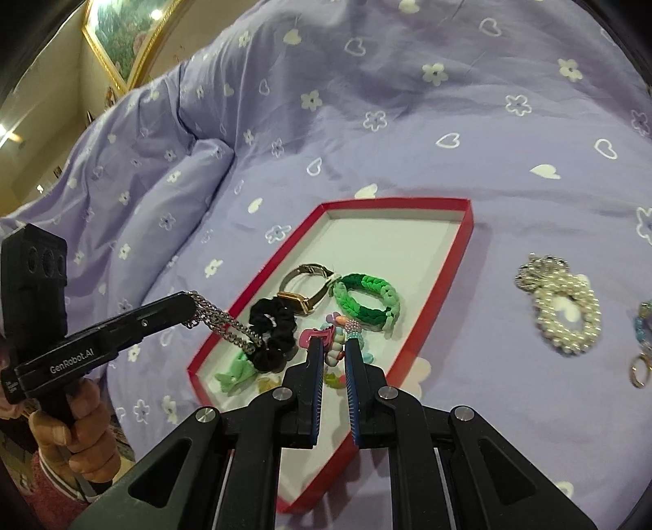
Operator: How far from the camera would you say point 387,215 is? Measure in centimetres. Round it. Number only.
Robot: 28
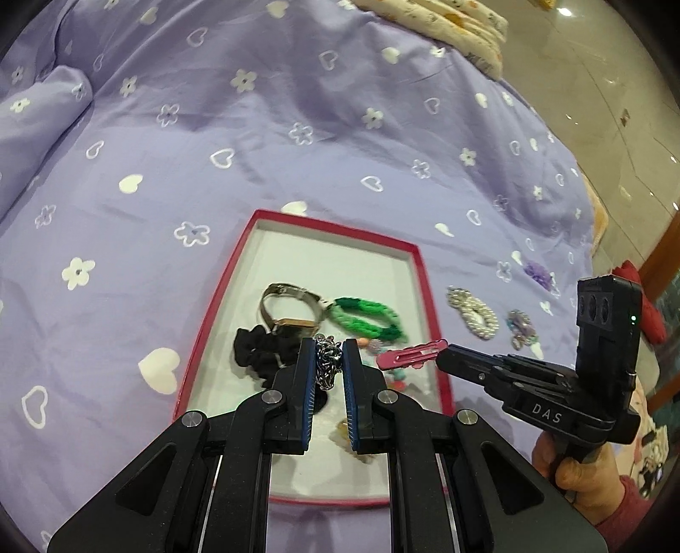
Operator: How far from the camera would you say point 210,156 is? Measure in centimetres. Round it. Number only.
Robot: 33
